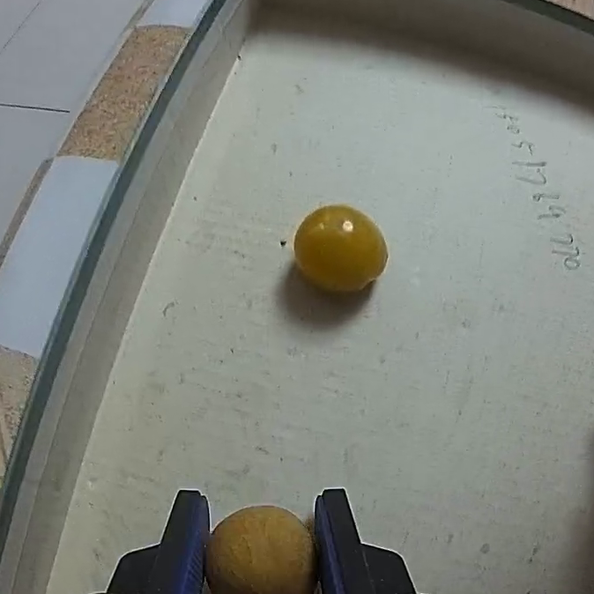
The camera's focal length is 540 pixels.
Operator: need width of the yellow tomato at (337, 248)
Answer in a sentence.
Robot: Width-wise, the yellow tomato at (337, 248) comes in at 0.022 meters.
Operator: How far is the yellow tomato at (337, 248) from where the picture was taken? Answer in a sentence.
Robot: The scene depth at the yellow tomato at (337, 248) is 0.129 meters.
